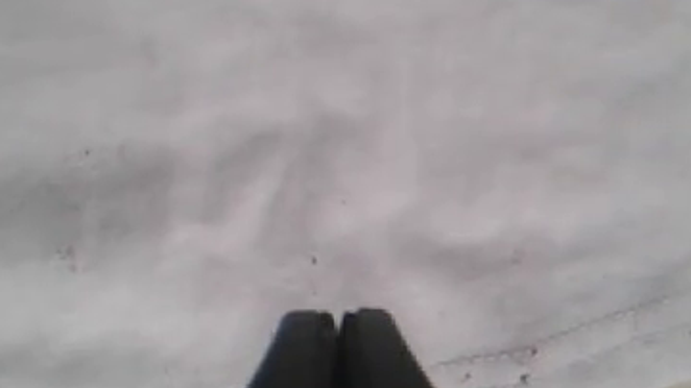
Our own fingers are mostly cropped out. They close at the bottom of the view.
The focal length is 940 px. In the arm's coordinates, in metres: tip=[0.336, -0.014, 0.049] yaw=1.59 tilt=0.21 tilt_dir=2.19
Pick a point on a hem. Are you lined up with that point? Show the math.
Hem: at (642, 348)
Going straight down, the gripper lands at: (275, 212)
Gap right in the picture ≈ 0.079 m
Gap up in the picture ≈ -0.034 m
Picture right, in the arm's axes = (cos(yaw), sin(yaw)) = (cos(1.59), sin(1.59)) = (-0.019, 1.000)
Picture up, in the arm's axes = (-sin(yaw), cos(yaw)) = (-1.000, -0.019)
Move = gap right × picture right + gap up × picture up = 0.079 × (-0.019, 1.000) + (-0.034) × (-1.000, -0.019) = (0.032, 0.080) m
Target = tip + move = (0.336, -0.014) + (0.032, 0.080) = (0.368, 0.066) m
Distance to move = √(0.032² + 0.080²) = 0.086 m
Lined up (within 0.02 m)? 0.086 ≥ 0.02, so no
